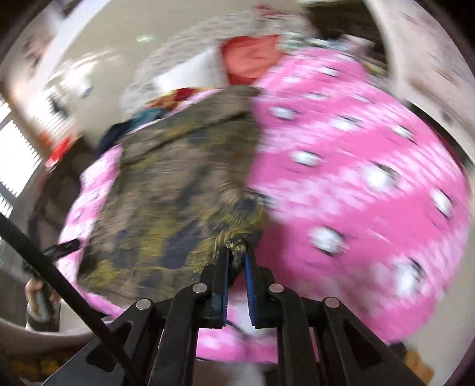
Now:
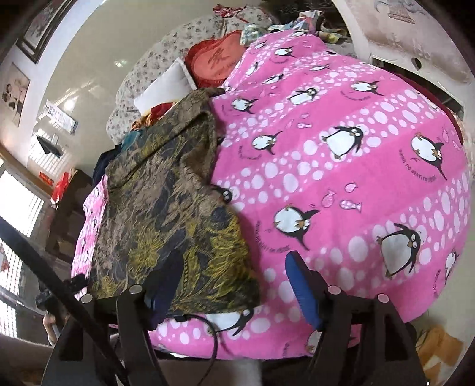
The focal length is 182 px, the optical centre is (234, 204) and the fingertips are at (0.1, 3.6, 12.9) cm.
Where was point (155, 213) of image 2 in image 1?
[179, 203]
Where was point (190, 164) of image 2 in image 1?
[228, 161]
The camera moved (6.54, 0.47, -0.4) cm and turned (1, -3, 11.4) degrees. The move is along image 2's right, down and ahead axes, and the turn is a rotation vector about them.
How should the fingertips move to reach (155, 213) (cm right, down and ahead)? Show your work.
In image 1: (179, 203)
Lens distortion: too large to triangulate
Estimated depth ≈ 29.6 cm
Right of the camera ≈ -13.8 cm
Down from the camera ≈ 1.6 cm
Offset = (right, down, depth) − fingertips = (-13.8, 1.6, 29.6) − (0.1, 3.6, 12.9) = (-13.9, -2.0, 16.7) cm
Between the fingers? no
